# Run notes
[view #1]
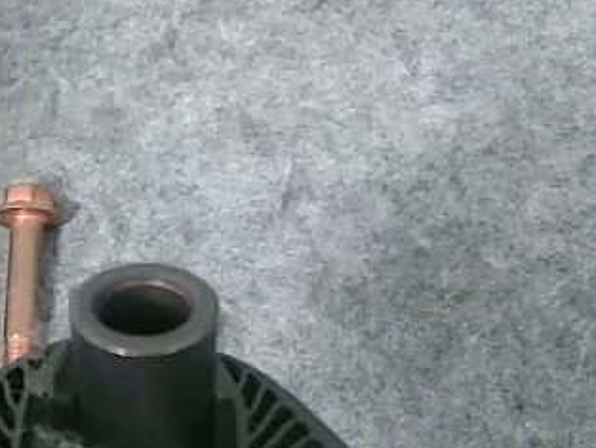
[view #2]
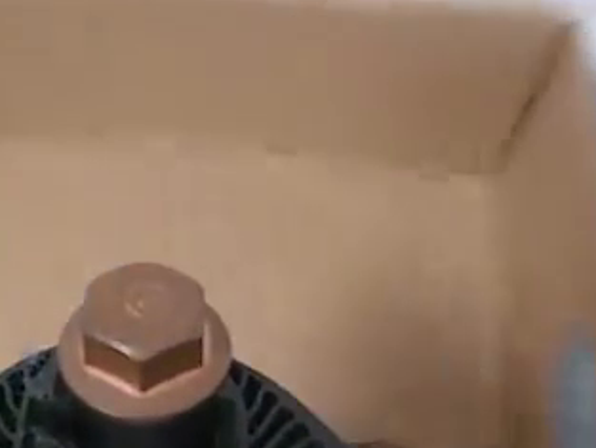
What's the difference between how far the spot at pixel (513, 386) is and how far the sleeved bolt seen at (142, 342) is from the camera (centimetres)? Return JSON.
{"result_cm": 12.6}
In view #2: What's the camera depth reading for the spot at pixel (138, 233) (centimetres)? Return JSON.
{"result_cm": 24.9}
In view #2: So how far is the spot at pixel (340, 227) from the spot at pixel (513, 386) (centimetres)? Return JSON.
{"result_cm": 6.3}
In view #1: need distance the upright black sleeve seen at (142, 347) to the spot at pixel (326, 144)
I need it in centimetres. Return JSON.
{"result_cm": 15.5}
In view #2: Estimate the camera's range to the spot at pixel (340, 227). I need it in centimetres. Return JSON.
{"result_cm": 25.6}
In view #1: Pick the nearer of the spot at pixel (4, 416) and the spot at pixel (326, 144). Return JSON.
{"result": "spot at pixel (4, 416)"}
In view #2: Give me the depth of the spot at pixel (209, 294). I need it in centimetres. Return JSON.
{"result_cm": 24.2}
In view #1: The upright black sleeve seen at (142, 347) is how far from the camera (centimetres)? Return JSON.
{"result_cm": 10.6}
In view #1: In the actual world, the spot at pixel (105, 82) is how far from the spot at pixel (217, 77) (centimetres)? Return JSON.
{"result_cm": 3.7}
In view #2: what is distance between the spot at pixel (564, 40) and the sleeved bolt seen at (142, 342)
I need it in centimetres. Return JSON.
{"result_cm": 15.9}
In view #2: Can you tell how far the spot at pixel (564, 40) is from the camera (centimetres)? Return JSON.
{"result_cm": 22.7}
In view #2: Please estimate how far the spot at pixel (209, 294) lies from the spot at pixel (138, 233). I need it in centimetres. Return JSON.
{"result_cm": 2.9}
